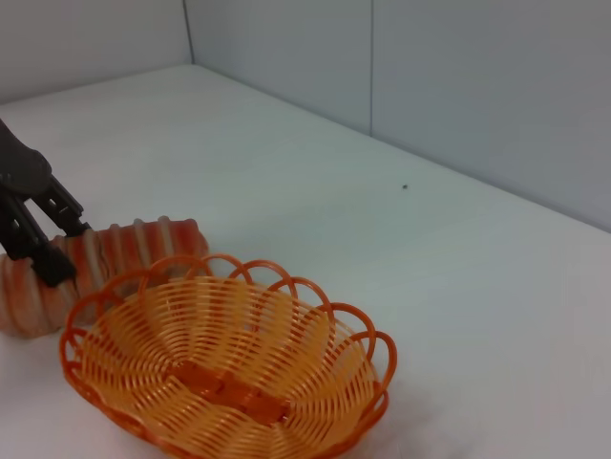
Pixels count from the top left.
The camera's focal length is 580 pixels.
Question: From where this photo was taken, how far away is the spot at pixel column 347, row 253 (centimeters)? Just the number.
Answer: 43.2

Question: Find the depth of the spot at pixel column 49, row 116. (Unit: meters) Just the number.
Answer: 0.742

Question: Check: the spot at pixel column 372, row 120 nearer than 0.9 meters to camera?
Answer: yes

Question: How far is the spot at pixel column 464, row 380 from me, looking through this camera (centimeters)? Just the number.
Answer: 31.9

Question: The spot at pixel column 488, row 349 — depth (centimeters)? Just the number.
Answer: 33.8

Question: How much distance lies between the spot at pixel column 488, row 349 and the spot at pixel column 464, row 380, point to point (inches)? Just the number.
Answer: 1.2

